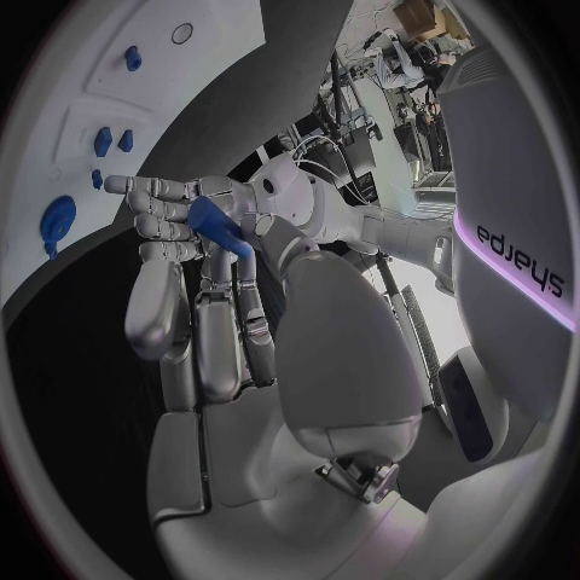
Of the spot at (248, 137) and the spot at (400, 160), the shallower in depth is the spot at (248, 137).
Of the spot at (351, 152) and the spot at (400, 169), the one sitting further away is the spot at (400, 169).
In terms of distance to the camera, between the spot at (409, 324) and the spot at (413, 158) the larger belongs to the spot at (413, 158).
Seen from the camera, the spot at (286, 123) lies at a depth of 0.49 m.
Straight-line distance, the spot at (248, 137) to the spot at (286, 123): 0.18 m.
